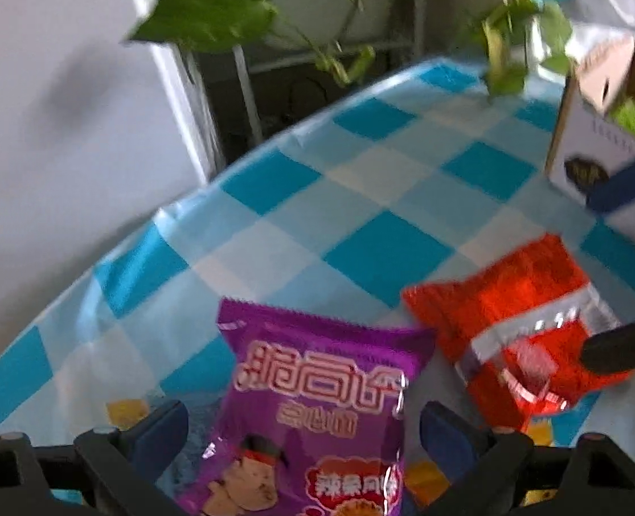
How far does the camera sit from the purple snack at (315, 409)? Round it.
14 centimetres

What is the depth value of the surface at (245, 375)? Round it.
15 centimetres

How much distance separates the camera from the surface at (598, 159)? Round it.
21 centimetres

What distance separates the surface at (245, 375) from the purple snack at (315, 409)? Round it.
3 centimetres

